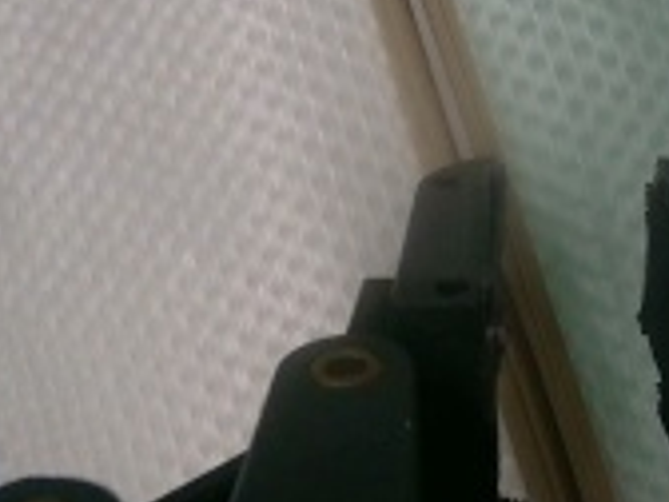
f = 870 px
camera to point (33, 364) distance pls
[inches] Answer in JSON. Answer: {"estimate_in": 6.1}
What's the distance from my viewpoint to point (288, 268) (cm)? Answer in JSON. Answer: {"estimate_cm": 13.4}
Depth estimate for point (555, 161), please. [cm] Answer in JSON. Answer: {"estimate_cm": 12.3}
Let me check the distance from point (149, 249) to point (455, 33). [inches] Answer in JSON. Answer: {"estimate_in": 2.4}
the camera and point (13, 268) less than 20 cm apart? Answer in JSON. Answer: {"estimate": true}
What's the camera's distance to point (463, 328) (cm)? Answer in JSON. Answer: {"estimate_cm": 7.5}
